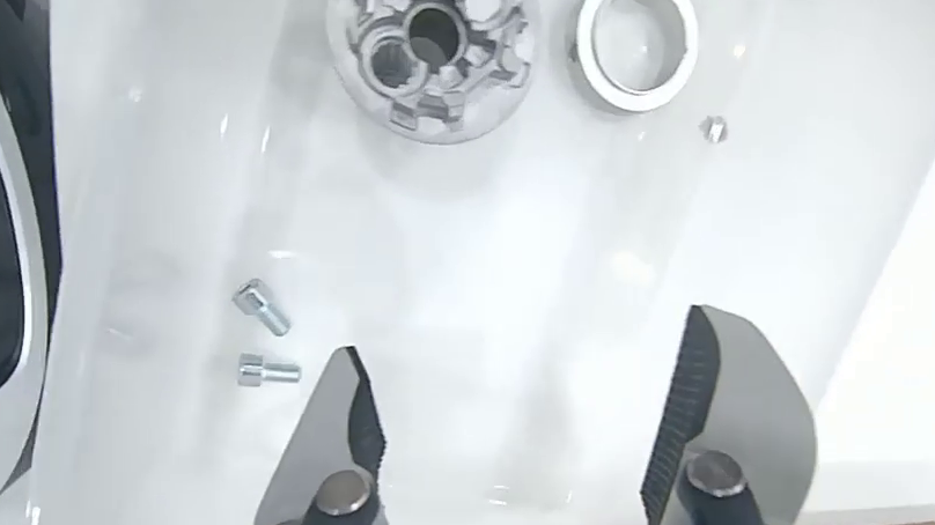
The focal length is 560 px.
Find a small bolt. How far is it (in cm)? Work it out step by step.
Pixel: (258, 372)
Opposite edges: (239, 369), (301, 373)
Size in the image = sqrt((301 - 239)^2 + (373 - 369)^2) = 62 px
Real size: about 2.2 cm
Distance from the camera = focal length * real size / size in the image = 560 * 2.2 / 62 = 19.9 cm
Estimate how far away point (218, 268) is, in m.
0.199
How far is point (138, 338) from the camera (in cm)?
19.8
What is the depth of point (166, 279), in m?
0.195
